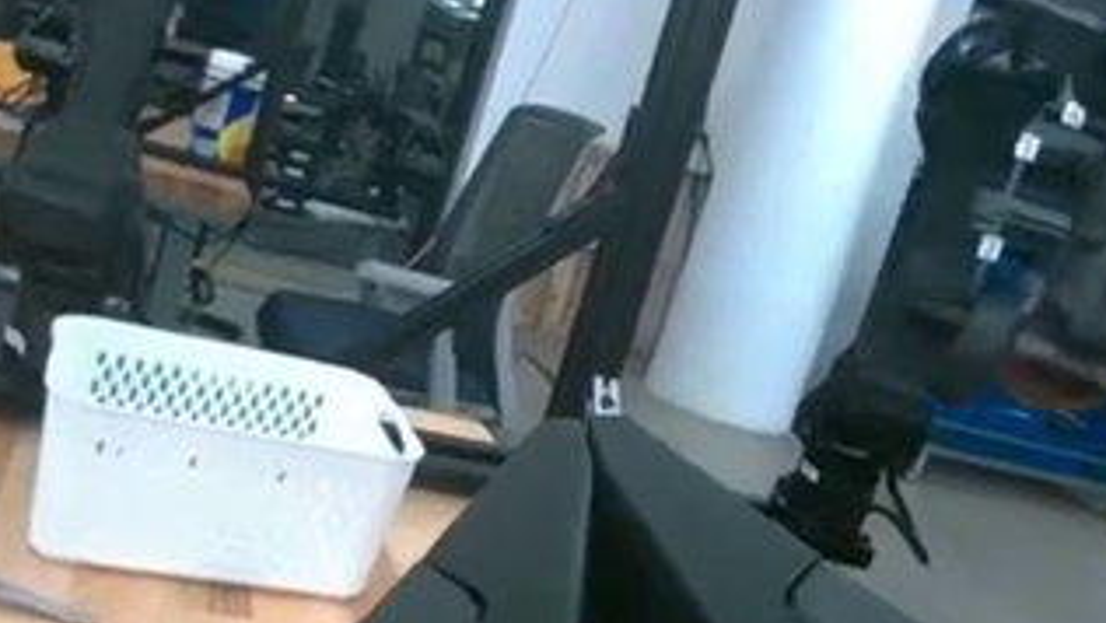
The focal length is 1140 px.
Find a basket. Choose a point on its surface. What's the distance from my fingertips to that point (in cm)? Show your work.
Where the fingertips would meet: pixel (595, 465), depth: about 11.0 cm
Basket: pixel (229, 453), depth: about 55.7 cm
Forward = object depth - fingertip depth = 55.7 - 11.0 = 44.7 cm
Right of the fingertips: about -13.8 cm
Down from the fingertips: about 7.2 cm
Distance = sqrt(forward^2 + right^2 + down^2) = sqrt(44.7^2 + (-13.8)^2 + 7.2^2) = 47.3 cm
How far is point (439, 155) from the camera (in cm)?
245.3
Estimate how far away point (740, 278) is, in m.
4.407
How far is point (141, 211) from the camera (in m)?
0.740
